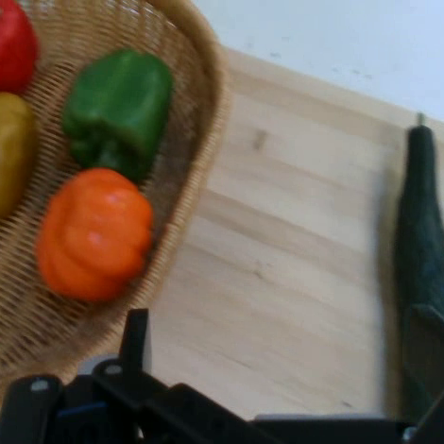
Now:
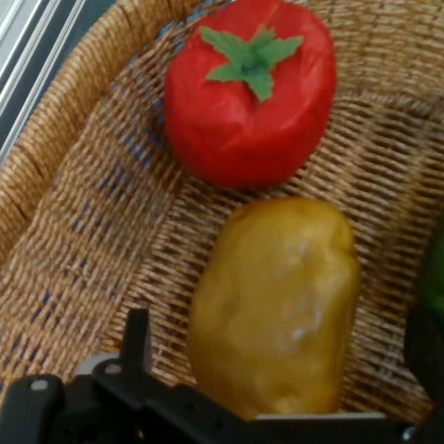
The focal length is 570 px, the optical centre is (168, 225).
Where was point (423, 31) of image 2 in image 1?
[99, 23]
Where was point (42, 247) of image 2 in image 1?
out of view
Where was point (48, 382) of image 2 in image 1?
on the gripper
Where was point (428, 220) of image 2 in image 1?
hidden
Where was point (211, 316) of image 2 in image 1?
out of view
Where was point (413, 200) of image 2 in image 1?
hidden
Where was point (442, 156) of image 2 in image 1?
hidden
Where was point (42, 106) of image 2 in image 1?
out of view
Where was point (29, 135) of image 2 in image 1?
out of view
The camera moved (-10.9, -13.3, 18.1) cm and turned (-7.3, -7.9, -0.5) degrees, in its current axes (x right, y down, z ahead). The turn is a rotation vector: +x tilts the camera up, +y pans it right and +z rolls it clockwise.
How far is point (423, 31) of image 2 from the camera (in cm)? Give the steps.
In image 1: (99, 23)
Lens distortion: small
Corrected for the turn = (99, 23) rotated by (7.3, 7.9, 0.5) degrees = (179, -62)
Parallax in x = 179 − 423 = -244 px
Pixels from centre = 179 − 168 = 11 px
Depth = (focal length × move right − pixels from centre × move ahead) / parallax = (570 × (-10.9) − 11 × 18.1) / (-244) = (-6213 − 199.1) / (-244) = -6412.1 / (-244) = 26.3 cm
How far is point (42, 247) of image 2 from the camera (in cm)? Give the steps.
In image 1: out of view, so can't triangulate
Depth by eye ≈ 23.3 cm
